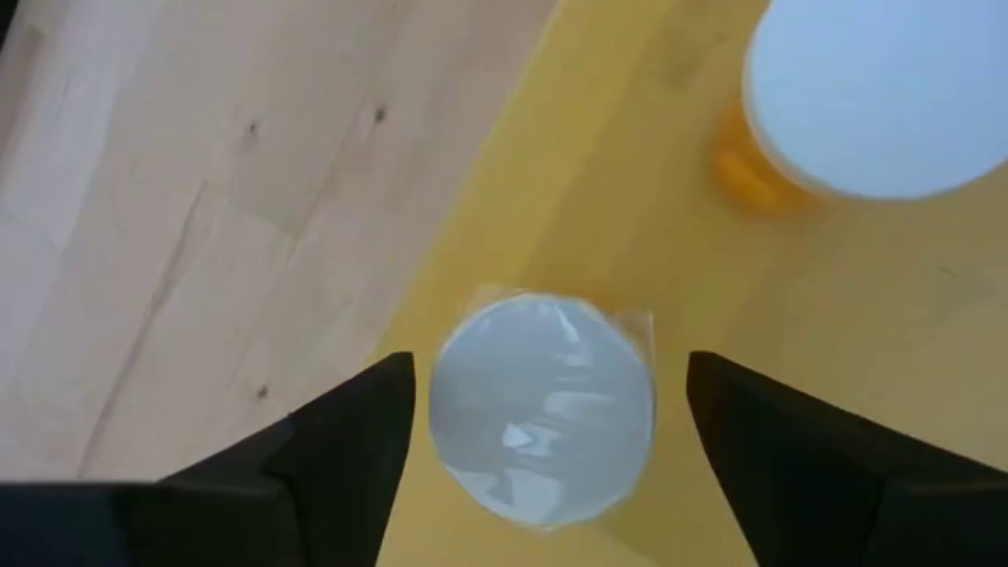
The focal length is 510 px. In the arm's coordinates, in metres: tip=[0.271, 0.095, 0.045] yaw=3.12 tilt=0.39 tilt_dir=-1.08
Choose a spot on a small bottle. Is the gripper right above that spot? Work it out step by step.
Small bottle: at (544, 410)
Where the gripper would land: (555, 377)
Gap right in the picture ≈ -0.001 m
Gap up in the picture ≈ -0.004 m
Picture right, in the arm's axes = (cos(yaw), sin(yaw)) = (cos(3.12), sin(3.12)) = (-1.000, 0.022)
Picture up, in the arm's axes = (-sin(yaw), cos(yaw)) = (-0.022, -1.000)
Move = gap right × picture right + gap up × picture up = -0.001 × (-1.000, 0.022) + (-0.004) × (-0.022, -1.000) = (0.001, 0.004) m
Goal = tip + move = (0.271, 0.095) + (0.001, 0.004) = (0.272, 0.099) m
Length of the move = √(0.001² + 0.004²) = 0.004 m
Lined up (within 0.02 m)? 0.004 < 0.02, so yes
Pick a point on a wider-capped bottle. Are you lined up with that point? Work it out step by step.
Wider-capped bottle: at (874, 95)
Where the gripper would land: (555, 377)
Gap right in the picture ≈ 0.054 m
Gap up in the picture ≈ 0.050 m
Picture right, in the arm's axes = (cos(yaw), sin(yaw)) = (cos(3.12), sin(3.12)) = (-1.000, 0.022)
Picture up, in the arm's axes = (-sin(yaw), cos(yaw)) = (-0.022, -1.000)
Move = gap right × picture right + gap up × picture up = 0.054 × (-1.000, 0.022) + 0.050 × (-0.022, -1.000) = (-0.055, -0.049) m
Goal = tip + move = (0.271, 0.095) + (-0.055, -0.049) = (0.216, 0.046) m
Length of the move = √((-0.055)² + (-0.049)²) = 0.074 m
Lined up (within 0.02 m)? 0.074 ≥ 0.02, so no
